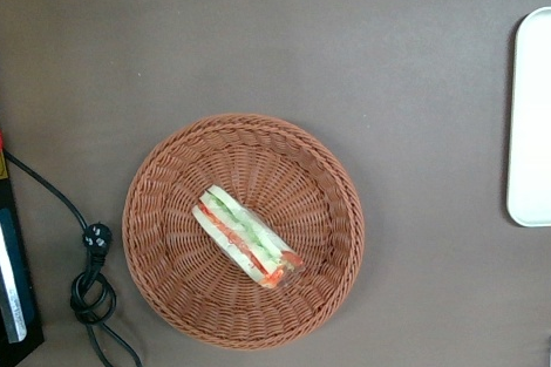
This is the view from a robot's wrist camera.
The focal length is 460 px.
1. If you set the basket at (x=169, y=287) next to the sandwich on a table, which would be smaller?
The sandwich
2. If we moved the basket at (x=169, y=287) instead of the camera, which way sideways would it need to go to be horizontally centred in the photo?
Right
